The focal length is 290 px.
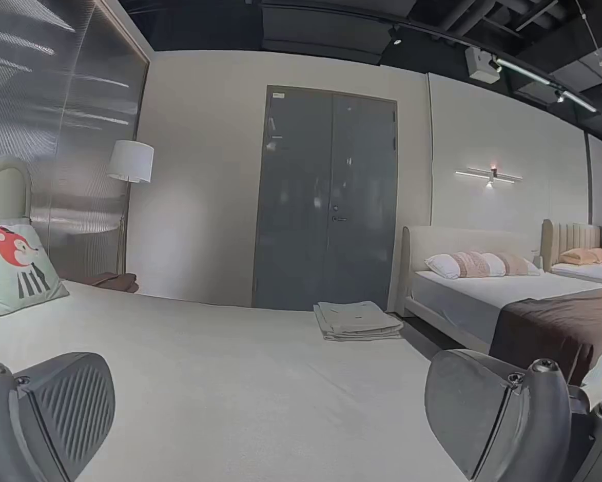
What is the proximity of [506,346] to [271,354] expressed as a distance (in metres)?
1.422

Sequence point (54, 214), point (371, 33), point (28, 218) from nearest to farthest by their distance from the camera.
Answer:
point (28, 218) < point (54, 214) < point (371, 33)

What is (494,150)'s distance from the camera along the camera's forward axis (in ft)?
10.100

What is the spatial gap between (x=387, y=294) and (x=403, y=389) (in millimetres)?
2476

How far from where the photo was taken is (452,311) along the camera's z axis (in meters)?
2.047

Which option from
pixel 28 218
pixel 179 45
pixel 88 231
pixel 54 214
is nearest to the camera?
pixel 28 218

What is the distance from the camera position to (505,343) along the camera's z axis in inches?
55.04

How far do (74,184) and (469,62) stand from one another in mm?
4572

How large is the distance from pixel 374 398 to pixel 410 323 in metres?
2.343

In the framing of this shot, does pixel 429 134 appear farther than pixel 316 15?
Yes

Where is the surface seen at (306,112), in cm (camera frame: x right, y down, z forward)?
(7.1, -132.5, 282.5)

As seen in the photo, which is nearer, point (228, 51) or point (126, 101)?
point (126, 101)

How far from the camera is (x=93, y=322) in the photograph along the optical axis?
834 mm

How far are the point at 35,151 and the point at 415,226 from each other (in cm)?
329.7

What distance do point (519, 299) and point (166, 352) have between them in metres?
2.003

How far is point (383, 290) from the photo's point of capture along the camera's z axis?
120.14 inches

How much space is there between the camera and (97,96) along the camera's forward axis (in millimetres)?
1798

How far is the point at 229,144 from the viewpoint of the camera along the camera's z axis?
2.756 metres

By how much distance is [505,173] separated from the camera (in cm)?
311.1

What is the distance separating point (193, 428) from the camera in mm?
468

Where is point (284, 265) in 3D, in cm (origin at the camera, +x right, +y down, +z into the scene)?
(-16.7, 24.7, 290.5)

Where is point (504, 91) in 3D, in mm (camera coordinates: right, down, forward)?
(2943, -1995, 3119)

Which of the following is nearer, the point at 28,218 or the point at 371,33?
the point at 28,218
